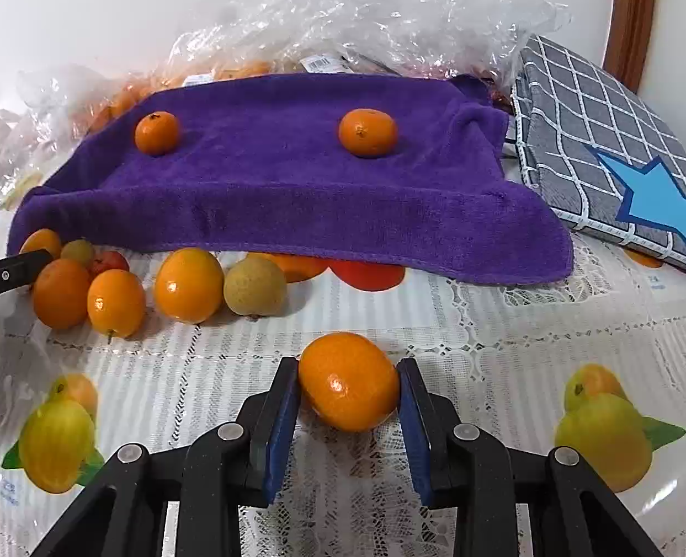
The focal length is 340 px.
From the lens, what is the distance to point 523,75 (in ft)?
0.874

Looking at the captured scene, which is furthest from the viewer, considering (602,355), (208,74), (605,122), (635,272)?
(208,74)

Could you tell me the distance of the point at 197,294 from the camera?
135 mm

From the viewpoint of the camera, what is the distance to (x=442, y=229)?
15.0cm

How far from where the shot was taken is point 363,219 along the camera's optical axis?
0.518ft

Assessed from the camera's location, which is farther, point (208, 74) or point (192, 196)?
point (208, 74)

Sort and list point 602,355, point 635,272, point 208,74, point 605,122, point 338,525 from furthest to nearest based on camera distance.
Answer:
point 208,74
point 605,122
point 635,272
point 602,355
point 338,525

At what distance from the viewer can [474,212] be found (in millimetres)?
144

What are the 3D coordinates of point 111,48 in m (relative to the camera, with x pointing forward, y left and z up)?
(0.363, 0.381, 0.377)

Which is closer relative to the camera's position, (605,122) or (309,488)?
(309,488)

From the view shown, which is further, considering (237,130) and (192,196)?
(237,130)

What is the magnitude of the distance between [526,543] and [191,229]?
21.1 centimetres

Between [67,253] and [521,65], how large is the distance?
0.418 metres

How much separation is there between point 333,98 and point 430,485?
1.049ft

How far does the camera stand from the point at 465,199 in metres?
0.145

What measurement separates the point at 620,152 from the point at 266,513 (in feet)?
1.218

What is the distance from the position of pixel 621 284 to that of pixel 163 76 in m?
0.537

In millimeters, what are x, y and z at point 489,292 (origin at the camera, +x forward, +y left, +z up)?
(157, -72, -7)

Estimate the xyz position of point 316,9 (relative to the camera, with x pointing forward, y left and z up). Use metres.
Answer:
(0.327, 0.035, 0.337)

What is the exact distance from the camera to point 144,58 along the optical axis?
38.5cm

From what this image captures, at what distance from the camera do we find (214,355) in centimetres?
13.8

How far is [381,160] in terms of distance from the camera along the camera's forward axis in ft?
0.746

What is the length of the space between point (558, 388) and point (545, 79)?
0.304 metres
